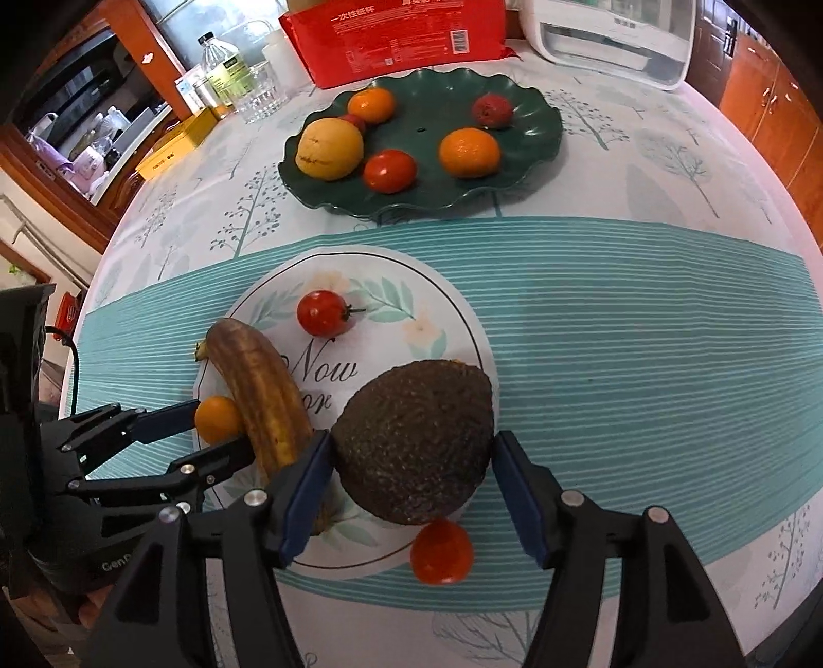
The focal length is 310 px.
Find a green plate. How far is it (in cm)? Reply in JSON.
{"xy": [435, 103], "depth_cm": 23.7}
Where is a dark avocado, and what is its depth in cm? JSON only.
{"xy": [412, 437], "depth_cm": 9.8}
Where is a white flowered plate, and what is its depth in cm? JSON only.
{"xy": [415, 316], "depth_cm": 17.3}
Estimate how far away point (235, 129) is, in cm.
35.1
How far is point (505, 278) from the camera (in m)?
0.17
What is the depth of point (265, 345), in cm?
15.8
